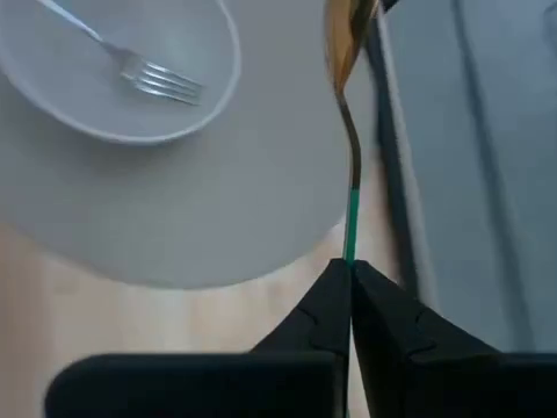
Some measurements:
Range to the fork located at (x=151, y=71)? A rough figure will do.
32 cm
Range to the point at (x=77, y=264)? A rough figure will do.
28 cm
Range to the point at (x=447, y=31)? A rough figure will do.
180 cm
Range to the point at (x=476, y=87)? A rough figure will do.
181 cm
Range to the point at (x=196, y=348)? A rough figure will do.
30 cm
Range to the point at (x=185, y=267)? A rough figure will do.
31 cm
